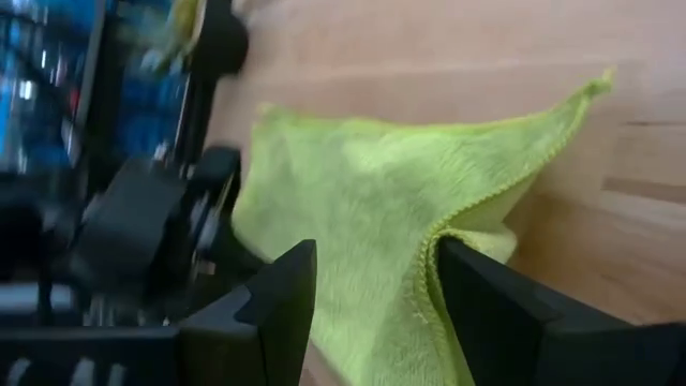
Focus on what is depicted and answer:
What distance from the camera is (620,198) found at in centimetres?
11.8

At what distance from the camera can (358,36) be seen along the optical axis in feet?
0.808

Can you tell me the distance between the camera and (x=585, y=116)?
0.129 metres

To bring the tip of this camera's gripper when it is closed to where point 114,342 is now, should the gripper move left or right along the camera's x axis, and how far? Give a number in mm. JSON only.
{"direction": "left", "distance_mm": 34}

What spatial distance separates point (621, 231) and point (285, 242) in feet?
0.646

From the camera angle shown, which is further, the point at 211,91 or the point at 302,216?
the point at 211,91

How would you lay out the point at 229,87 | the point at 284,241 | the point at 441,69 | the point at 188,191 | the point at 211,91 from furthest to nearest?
the point at 211,91 > the point at 229,87 > the point at 284,241 > the point at 188,191 > the point at 441,69

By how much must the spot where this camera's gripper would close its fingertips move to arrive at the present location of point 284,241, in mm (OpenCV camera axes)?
(-58, 16, 145)

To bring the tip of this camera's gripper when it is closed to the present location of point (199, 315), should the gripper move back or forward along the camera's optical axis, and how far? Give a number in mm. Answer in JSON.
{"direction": "back", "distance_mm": 48}

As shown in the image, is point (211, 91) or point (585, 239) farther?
point (211, 91)

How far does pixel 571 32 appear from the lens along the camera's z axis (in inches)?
5.40

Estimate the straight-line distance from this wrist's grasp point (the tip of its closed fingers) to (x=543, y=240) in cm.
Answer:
7.0

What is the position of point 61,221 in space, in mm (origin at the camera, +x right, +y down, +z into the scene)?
(-169, 16, 202)

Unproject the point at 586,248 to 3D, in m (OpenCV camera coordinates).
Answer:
(0.085, 0.019, 0.124)

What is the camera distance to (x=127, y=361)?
0.035 metres

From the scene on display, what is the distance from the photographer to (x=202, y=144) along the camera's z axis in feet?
1.648

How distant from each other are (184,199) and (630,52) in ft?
0.751

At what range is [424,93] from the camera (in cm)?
19.2

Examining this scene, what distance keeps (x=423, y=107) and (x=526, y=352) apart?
0.150 m

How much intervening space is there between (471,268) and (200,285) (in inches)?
7.77

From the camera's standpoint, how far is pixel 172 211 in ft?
0.665

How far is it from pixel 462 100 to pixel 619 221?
86 millimetres

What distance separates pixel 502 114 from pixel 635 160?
54 mm

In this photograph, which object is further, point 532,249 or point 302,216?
point 302,216

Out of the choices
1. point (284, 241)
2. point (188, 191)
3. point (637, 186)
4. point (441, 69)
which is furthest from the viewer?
point (284, 241)

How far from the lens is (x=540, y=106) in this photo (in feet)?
0.468

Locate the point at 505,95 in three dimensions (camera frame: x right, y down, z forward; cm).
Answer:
(7.0, -4.4, 15.5)
